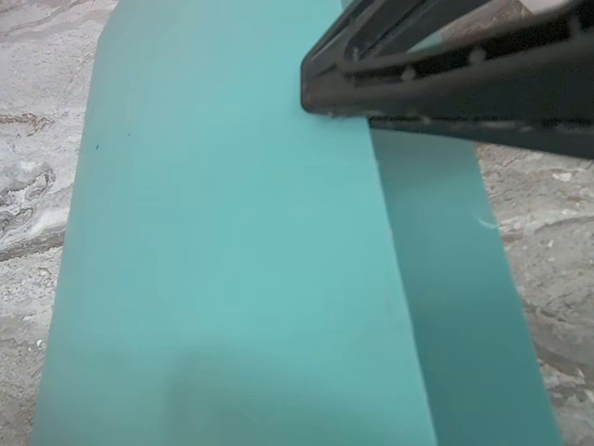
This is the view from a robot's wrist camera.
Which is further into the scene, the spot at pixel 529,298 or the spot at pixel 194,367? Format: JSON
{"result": "spot at pixel 529,298"}

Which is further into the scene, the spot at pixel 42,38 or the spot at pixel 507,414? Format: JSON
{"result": "spot at pixel 42,38"}

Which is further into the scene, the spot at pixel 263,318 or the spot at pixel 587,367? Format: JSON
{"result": "spot at pixel 587,367"}

